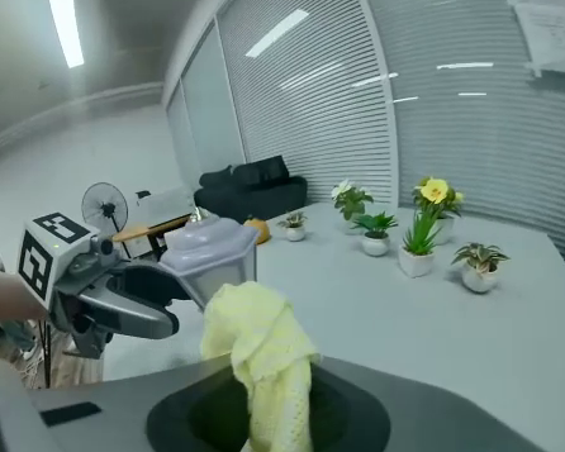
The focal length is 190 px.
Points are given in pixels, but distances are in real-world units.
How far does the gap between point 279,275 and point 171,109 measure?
11.684ft

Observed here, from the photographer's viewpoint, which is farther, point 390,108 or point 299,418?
point 390,108

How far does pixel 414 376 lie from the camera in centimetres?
14.9

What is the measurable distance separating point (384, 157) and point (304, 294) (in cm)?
72.8

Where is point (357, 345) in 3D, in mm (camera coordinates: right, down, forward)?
(99, 149, 207)

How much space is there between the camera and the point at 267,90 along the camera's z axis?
1136mm

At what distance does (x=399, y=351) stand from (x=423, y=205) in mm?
347

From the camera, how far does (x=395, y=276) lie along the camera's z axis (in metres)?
0.33

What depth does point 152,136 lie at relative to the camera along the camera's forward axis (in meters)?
2.92

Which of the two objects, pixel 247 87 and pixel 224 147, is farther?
pixel 224 147

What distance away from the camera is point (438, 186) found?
1.203 ft

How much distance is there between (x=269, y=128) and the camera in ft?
4.10

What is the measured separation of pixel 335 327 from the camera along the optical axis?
242 mm

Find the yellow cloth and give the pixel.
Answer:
(261, 350)

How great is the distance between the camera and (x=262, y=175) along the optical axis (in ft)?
3.86

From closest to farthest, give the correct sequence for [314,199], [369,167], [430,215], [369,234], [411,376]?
1. [411,376]
2. [430,215]
3. [369,234]
4. [369,167]
5. [314,199]

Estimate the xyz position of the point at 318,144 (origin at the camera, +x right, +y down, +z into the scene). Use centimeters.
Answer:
(19.4, -43.8, 100.8)

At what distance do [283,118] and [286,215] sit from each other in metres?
0.65
